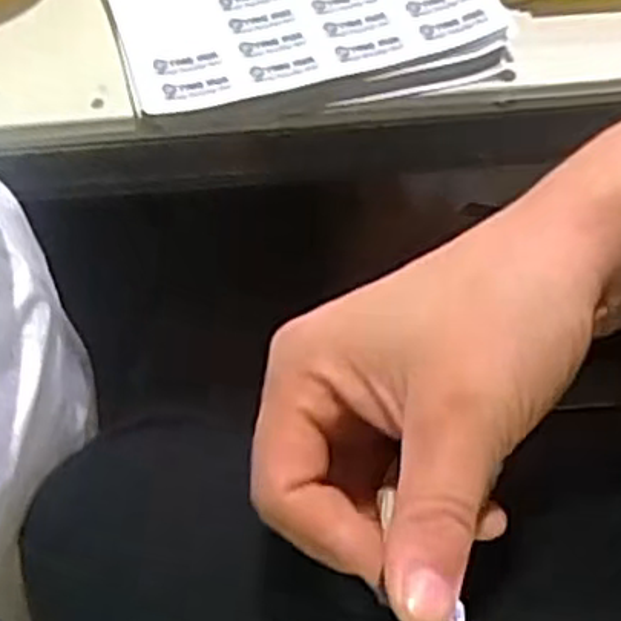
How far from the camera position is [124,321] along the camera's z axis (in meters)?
1.054

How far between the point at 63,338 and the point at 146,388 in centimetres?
67.0

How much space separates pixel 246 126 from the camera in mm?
511

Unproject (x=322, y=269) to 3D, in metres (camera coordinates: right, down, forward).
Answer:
(0.012, -0.048, 1.082)

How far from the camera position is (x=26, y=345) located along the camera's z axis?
0.388m

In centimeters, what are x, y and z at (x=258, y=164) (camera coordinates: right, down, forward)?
(-3.2, -8.7, 55.7)

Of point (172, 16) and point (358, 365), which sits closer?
point (358, 365)

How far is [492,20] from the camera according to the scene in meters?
0.520

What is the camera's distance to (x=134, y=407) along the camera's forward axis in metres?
1.090

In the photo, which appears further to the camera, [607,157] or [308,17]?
[308,17]

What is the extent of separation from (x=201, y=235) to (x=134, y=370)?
18.9cm

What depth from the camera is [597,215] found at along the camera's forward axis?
27.8 cm

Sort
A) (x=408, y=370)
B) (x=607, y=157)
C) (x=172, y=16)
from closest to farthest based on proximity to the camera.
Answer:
(x=408, y=370), (x=607, y=157), (x=172, y=16)

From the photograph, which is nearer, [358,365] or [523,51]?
[358,365]

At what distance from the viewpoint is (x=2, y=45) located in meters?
0.534

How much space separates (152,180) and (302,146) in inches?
3.60

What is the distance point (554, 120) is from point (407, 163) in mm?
85

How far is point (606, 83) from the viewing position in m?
0.528

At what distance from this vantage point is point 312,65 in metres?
0.503

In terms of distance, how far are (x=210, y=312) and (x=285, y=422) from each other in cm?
80.4

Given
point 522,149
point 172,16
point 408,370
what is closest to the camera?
point 408,370

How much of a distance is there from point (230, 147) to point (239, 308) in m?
0.550

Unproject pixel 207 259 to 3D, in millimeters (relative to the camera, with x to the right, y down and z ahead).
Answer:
(-116, -57, 1040)
